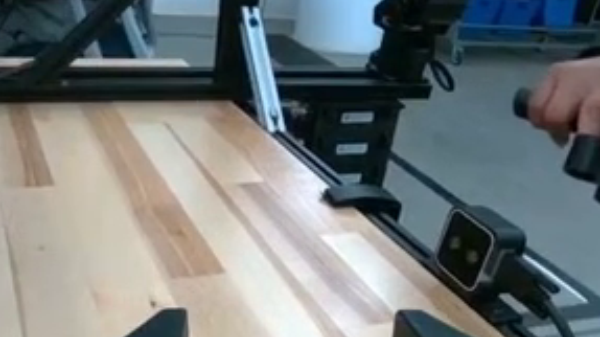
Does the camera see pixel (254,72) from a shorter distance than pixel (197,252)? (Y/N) N.
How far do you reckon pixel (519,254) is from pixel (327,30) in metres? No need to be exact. Around 3.70 m.
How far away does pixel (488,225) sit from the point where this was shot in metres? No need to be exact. Around 0.44 m.
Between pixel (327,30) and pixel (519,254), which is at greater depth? Pixel (327,30).
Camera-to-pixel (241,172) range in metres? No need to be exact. Around 0.60 m.
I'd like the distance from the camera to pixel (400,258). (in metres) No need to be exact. Around 0.50 m.
